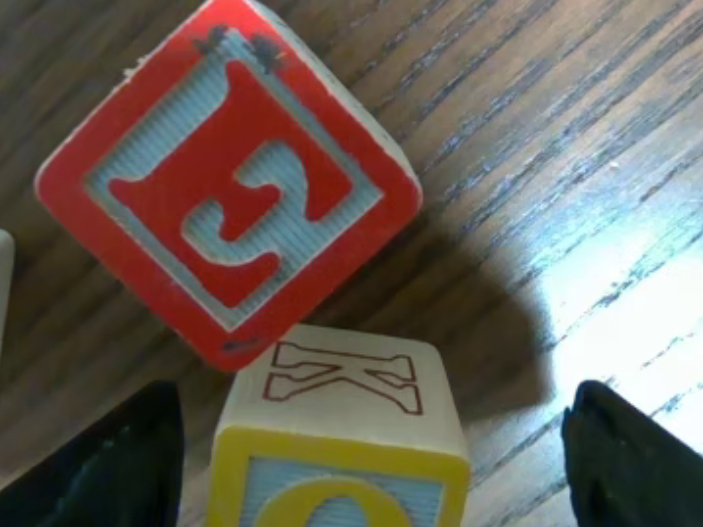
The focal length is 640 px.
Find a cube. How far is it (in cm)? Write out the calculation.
Position in the image: (339, 453)
Edges: (216, 434), (463, 434)
Apparent size = 463 - 216 = 247 px
True size: about 2.9 cm
Distance from the camera = focal length * true size / apparent size = 640 * 2.9 / 247 = 7.5 cm
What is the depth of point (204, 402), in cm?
10.3
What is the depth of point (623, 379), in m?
0.104
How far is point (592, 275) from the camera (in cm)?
10.1
